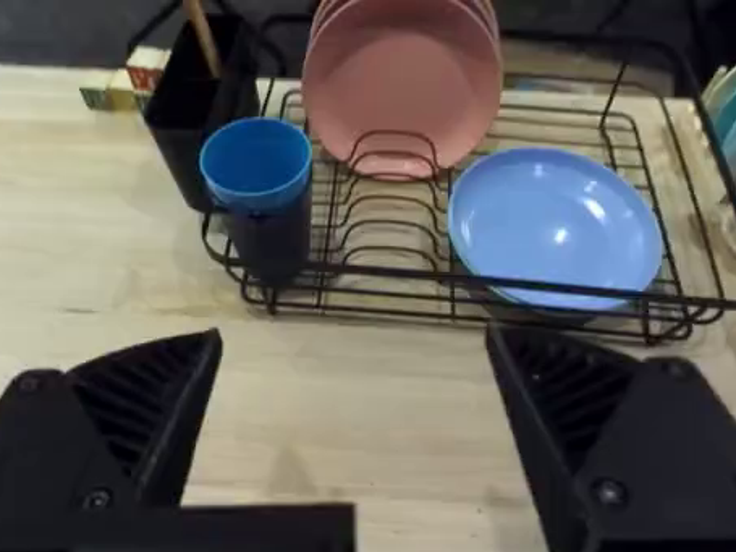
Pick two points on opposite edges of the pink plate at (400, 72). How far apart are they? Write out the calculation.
Actual size ≈ 17.7 cm
Edges: (303, 89), (500, 89)
Size in the image = 500 − 303 = 197 px
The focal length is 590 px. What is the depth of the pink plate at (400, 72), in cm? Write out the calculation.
Depth = focal length × actual size / size in the image = 590 × 17.7 / 197 = 53.0 cm
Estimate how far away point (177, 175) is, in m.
0.479
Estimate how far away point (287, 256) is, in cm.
45.1
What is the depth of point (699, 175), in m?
0.597
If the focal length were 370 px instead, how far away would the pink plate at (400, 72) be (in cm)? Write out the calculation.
Depth = focal length × actual size / size in the image = 370 × 17.7 / 197 = 33.2 cm
